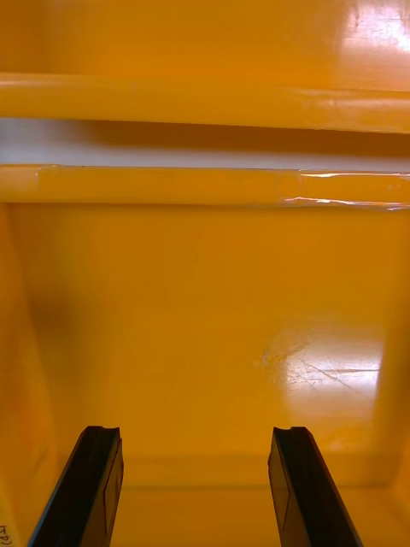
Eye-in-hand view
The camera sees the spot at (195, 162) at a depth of 7.8 in.
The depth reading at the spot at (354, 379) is 10.4 in.
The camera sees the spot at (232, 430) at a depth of 11.1 in.
